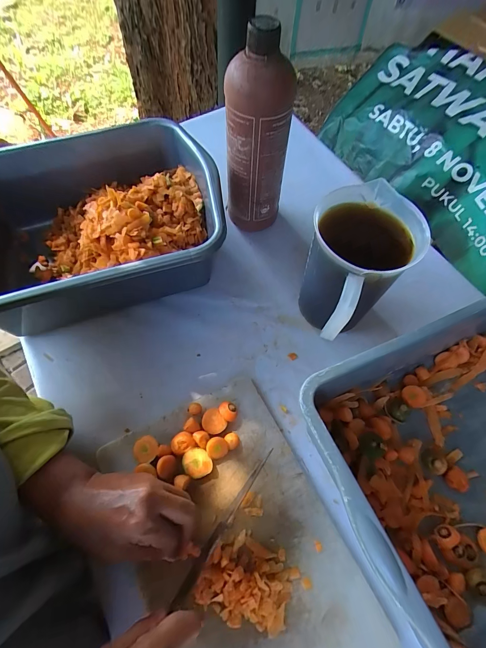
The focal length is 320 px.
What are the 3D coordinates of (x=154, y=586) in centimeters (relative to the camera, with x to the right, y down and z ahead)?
(-8.1, 24.0, 29.6)

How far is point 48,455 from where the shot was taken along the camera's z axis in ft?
0.965

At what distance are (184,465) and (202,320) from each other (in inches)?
7.59

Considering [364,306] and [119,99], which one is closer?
[364,306]

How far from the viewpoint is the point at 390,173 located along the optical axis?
28.34 inches

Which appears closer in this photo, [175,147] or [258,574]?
[258,574]

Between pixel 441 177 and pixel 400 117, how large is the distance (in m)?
0.187

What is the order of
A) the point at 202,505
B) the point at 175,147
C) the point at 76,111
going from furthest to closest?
the point at 76,111 → the point at 175,147 → the point at 202,505

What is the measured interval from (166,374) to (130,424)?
0.242ft

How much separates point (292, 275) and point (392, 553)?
0.350m

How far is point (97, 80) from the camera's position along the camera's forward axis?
2.069 m

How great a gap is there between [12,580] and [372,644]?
11.88 inches

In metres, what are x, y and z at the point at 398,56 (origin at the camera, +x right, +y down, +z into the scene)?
(0.366, -0.632, 0.764)

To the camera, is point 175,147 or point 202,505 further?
point 175,147

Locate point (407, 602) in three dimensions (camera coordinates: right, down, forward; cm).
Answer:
(11.3, 19.1, 22.2)

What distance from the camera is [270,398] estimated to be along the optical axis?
0.402m

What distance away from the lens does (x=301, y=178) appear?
0.549 m

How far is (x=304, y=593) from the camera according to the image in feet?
0.995

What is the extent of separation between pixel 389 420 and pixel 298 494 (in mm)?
136

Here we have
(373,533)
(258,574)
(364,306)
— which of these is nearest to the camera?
(373,533)

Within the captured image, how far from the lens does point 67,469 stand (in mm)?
295

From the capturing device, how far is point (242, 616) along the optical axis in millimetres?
293

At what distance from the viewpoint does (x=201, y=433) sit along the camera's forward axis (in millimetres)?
361
